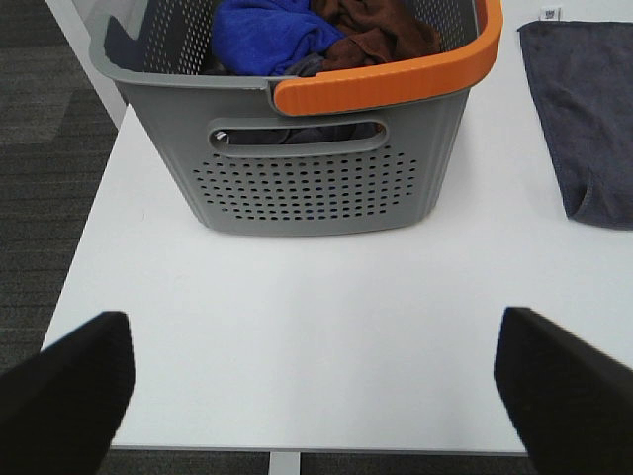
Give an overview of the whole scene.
A grey plastic basket with an orange handle sits on a white table, holding blue, brown and dark fabric items. A dark cloth lies flat on the table to the right. Dark gripper parts show at the lower left and right edges.
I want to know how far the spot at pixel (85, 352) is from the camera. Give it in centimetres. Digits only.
9.7
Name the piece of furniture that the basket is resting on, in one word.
Table
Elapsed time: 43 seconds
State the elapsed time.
43 seconds
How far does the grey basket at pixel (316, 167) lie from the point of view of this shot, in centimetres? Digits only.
34.9
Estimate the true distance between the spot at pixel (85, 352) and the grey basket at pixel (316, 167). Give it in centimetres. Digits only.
26.3
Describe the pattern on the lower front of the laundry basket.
It has rows of small, evenly spaced holes.
